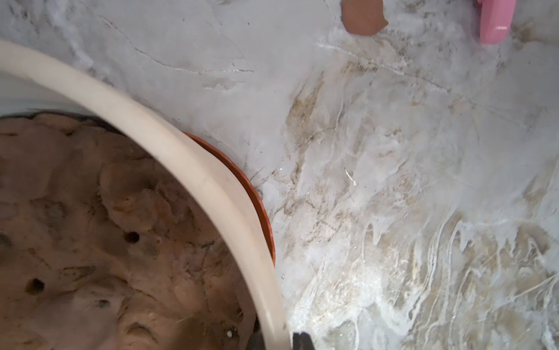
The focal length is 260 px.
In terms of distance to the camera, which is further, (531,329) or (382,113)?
(531,329)

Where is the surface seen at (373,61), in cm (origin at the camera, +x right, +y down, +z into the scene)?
(8.8, -9.8, 25.4)

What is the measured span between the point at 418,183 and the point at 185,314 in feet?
0.76

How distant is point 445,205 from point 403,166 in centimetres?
5.9

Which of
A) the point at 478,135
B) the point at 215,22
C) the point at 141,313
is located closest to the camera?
the point at 141,313

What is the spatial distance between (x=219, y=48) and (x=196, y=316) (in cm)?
20.3

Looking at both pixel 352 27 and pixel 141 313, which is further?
pixel 352 27

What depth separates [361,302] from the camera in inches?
10.10

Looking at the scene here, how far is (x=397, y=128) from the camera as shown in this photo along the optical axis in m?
0.26

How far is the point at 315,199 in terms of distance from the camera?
251 mm

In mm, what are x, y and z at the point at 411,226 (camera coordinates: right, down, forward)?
(133, 50, 260)

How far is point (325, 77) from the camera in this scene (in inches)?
9.84

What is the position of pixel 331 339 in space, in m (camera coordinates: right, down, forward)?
(0.053, 0.156, 0.254)

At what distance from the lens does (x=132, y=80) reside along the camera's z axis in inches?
9.22

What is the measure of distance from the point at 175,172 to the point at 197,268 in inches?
3.26

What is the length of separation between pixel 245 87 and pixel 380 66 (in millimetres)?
128

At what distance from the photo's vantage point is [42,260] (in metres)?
0.13

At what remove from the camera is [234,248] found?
0.07m

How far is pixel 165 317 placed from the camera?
0.454 ft

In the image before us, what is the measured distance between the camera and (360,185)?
25.5cm

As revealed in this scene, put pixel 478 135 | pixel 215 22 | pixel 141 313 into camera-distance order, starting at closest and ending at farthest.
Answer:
pixel 141 313
pixel 215 22
pixel 478 135

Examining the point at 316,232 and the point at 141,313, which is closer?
the point at 141,313

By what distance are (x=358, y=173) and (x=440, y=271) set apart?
0.427 ft
